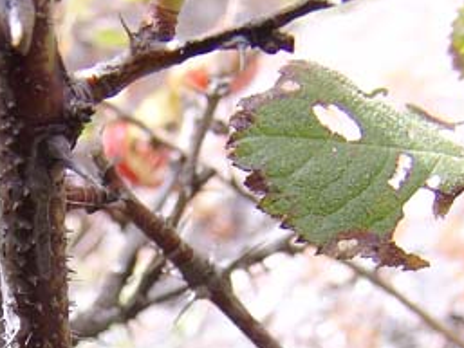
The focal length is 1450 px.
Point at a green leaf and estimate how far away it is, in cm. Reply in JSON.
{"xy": [343, 161], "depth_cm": 12.5}
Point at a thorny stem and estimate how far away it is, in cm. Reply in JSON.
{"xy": [268, 343], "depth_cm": 14.9}
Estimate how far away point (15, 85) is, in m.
0.106
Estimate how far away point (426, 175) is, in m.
0.126
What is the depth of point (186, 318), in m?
0.263
